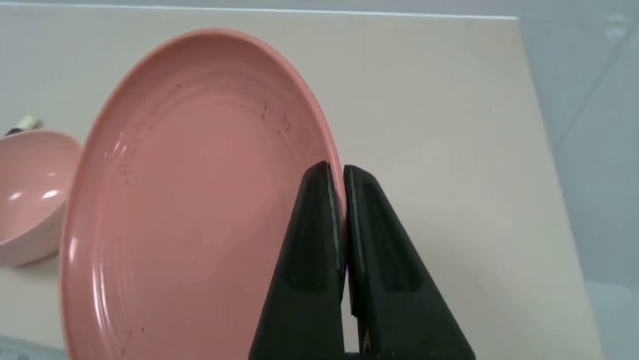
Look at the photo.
is the camera less than 300 mm away from the point at (590, 24)
Answer yes or no. Answer: No
Which one's further back, the point at (616, 346) or the point at (376, 230)? Answer: The point at (616, 346)
What is the true 3D distance from the point at (285, 110) to the point at (590, 24)? Answer: Approximately 662 mm
If you stretched a string from the point at (376, 230) straight to the point at (616, 346), how long would it be? Answer: Approximately 1289 mm
please estimate depth for the point at (620, 350) Answer: Approximately 1019 mm
Let me know the depth of the point at (394, 120). Answer: Approximately 507 mm
How far does the camera sit from the point at (557, 281)? Answer: Approximately 355 mm
